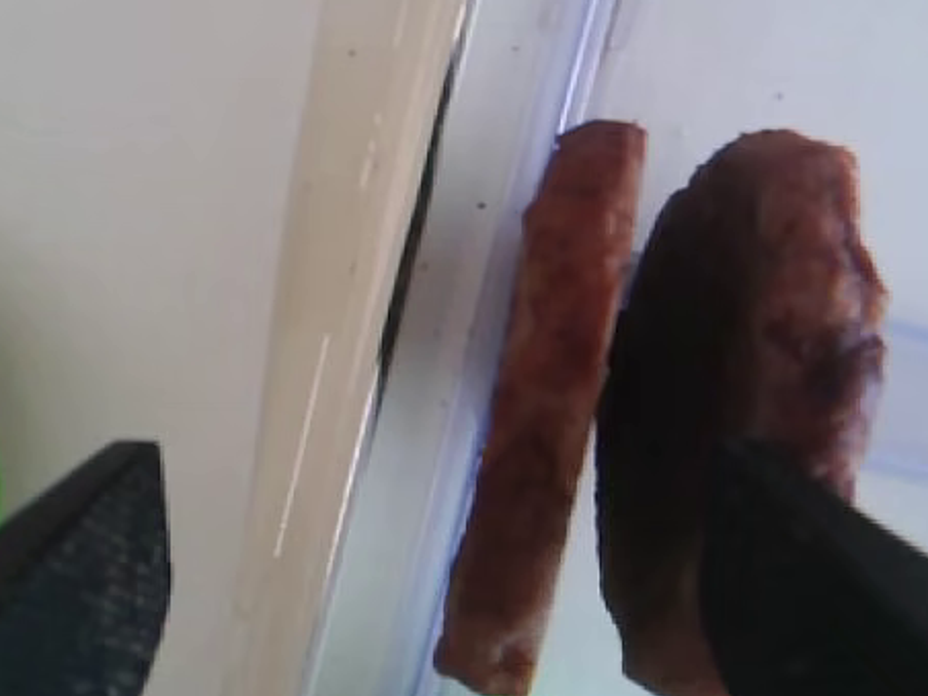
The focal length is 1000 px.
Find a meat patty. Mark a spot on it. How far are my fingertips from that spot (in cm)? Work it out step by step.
Where the fingertips would meet: at (435, 505), depth ≈ 12.2 cm
Meat patty: at (582, 214), depth ≈ 12.7 cm
Ahead = object depth - fingertip depth = 12.7 - 12.2 = 0.5 cm
Right of the fingertips ≈ 1.9 cm
Down from the fingertips ≈ -3.6 cm
Total distance = √(ahead² + right² + down²) = √(0.5² + 1.9² + (-3.6)²) = 4.1 cm
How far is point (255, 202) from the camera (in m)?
0.202
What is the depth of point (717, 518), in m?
0.117
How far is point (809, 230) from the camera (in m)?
0.132
